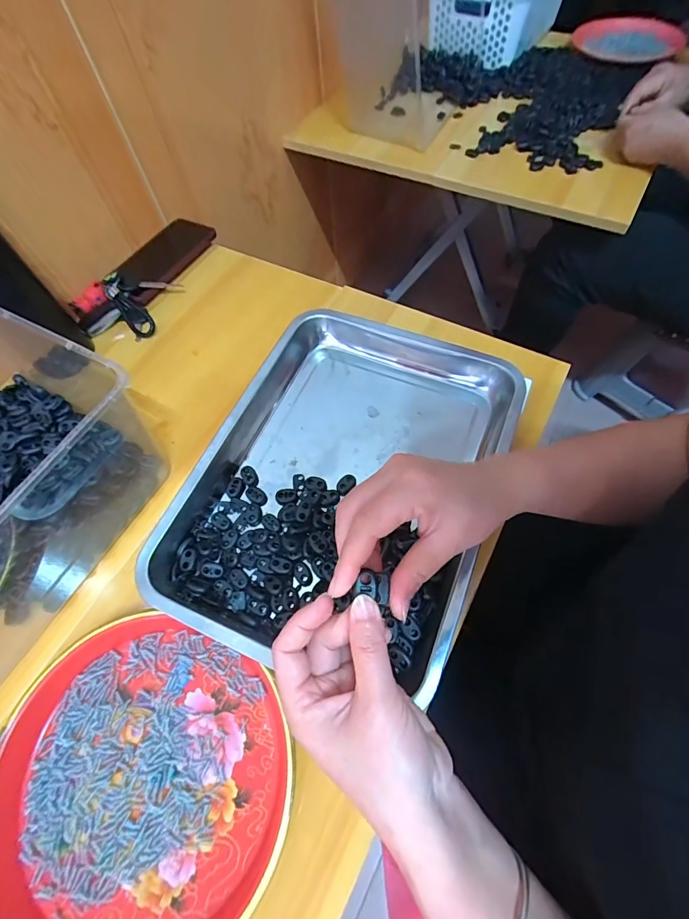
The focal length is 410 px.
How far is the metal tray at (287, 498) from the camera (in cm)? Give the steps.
Endpoints: (372, 321), (269, 668)
Actual size ~ 34.2 cm
Size in pixels = sqrt((372 - 269)**2 + (668 - 321)**2) = 362 px
Distance = focal length * actual size / size in pixels = 410 * 34.2 / 362 = 38.7 cm
